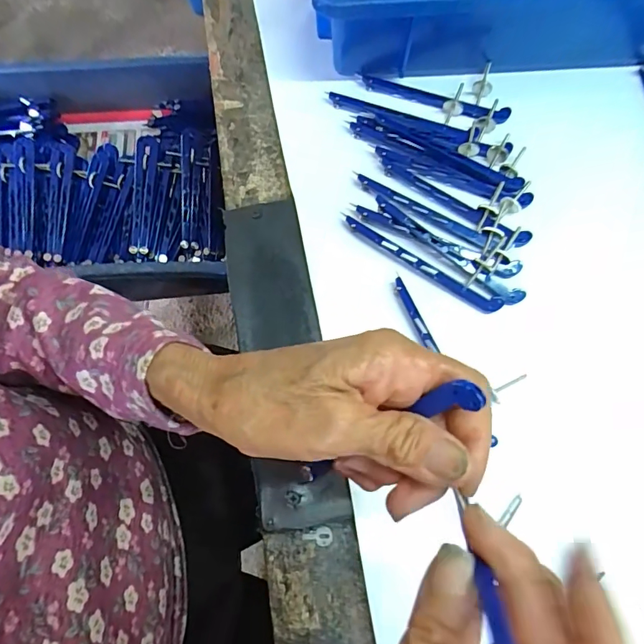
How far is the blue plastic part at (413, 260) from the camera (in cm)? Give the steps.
Endpoints: (345, 222), (500, 309)
Physical span ≈ 12.2 cm
Apparent span = √((500 − 345)² + (309 − 222)²) = 178 px
Focal length ≈ 460 px
Depth = focal length × physical span ÷ apparent span = 460 × 12.2 ÷ 178 = 31.5 cm
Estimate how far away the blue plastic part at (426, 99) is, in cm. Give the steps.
Endpoints: (362, 82), (510, 116)
Physical span ≈ 11.9 cm
Apparent span = √((510 − 362)² + (116 − 82)²) = 152 px
Depth = focal length × physical span ÷ apparent span = 460 × 11.9 ÷ 152 = 36.0 cm
